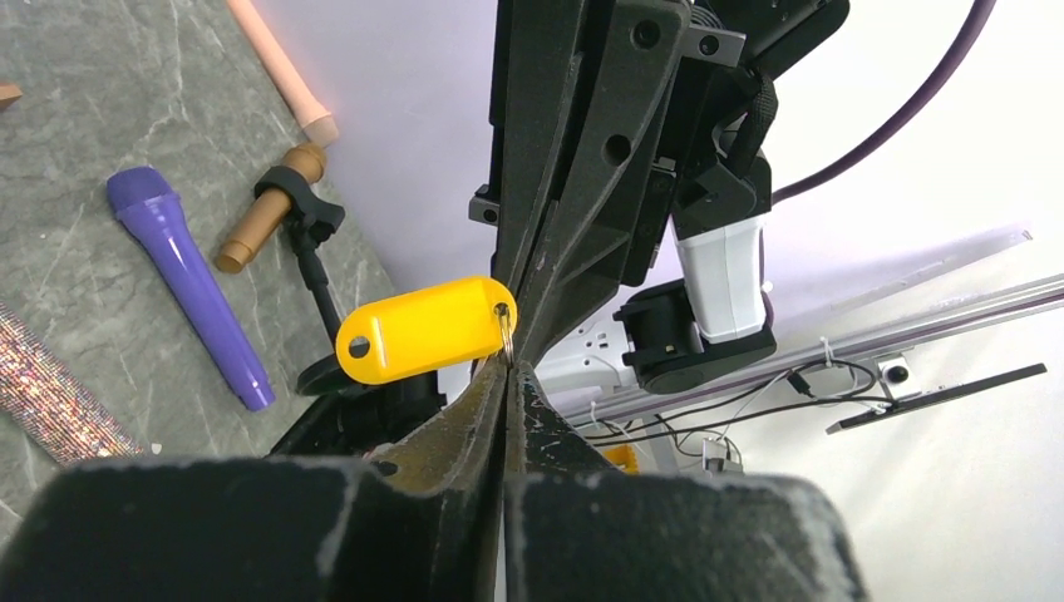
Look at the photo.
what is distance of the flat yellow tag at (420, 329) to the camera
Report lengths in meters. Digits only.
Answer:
0.142
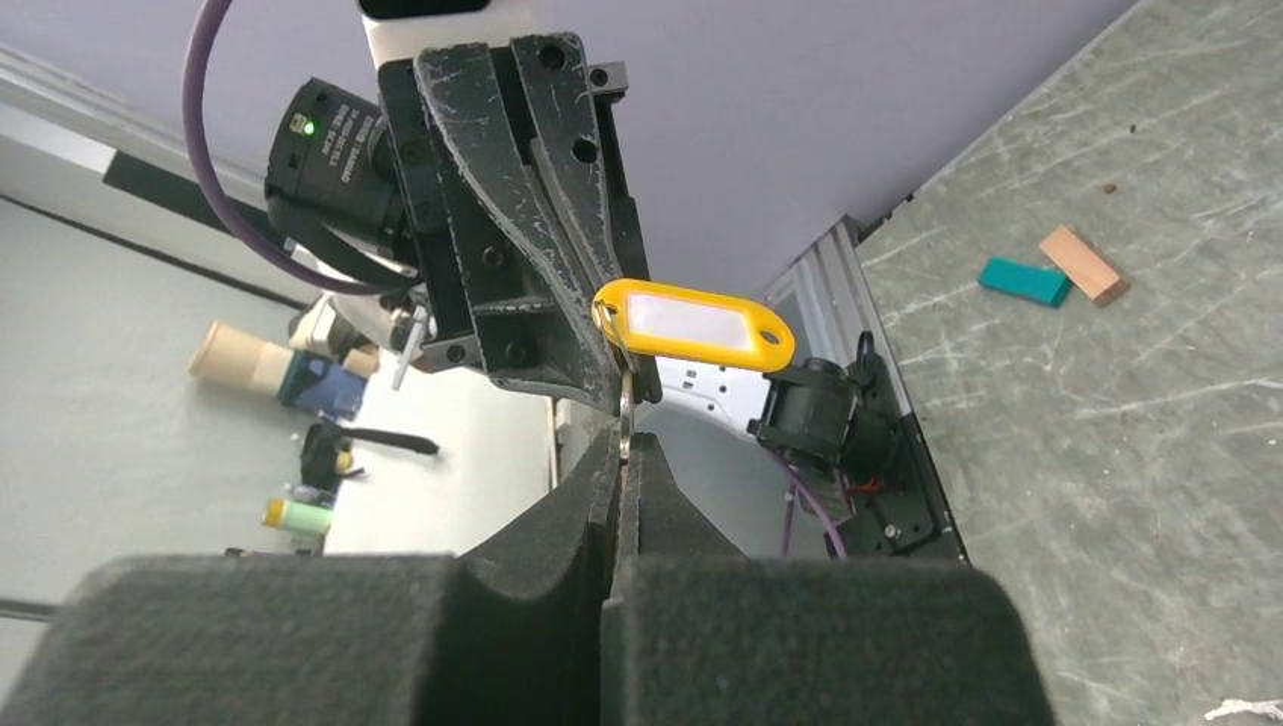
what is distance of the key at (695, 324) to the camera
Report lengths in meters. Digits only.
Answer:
0.151
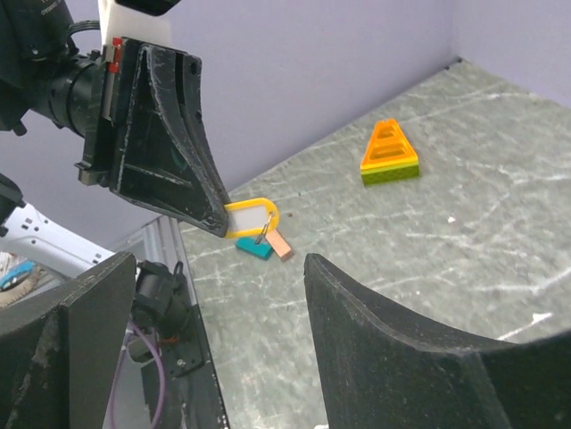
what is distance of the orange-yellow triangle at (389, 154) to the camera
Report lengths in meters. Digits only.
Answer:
0.697
